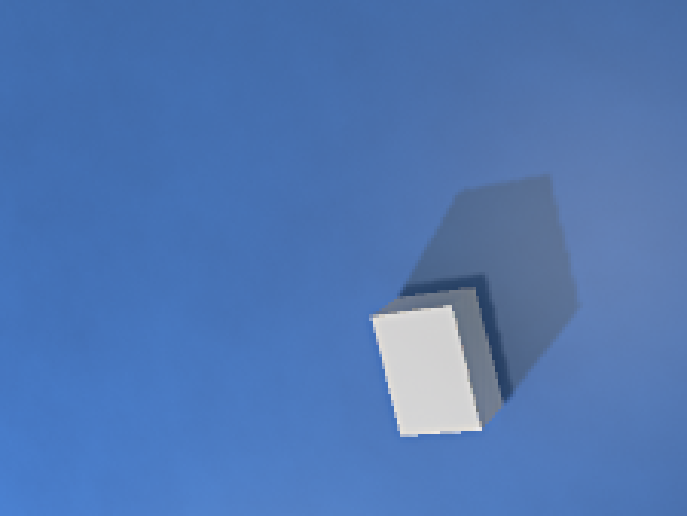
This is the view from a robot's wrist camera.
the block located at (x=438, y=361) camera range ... 42.6 centimeters
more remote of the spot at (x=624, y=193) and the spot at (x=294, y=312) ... the spot at (x=294, y=312)
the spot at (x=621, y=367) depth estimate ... 42.8 centimeters
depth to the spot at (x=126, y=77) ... 48.6 centimeters
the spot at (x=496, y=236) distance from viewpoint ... 43.5 centimeters
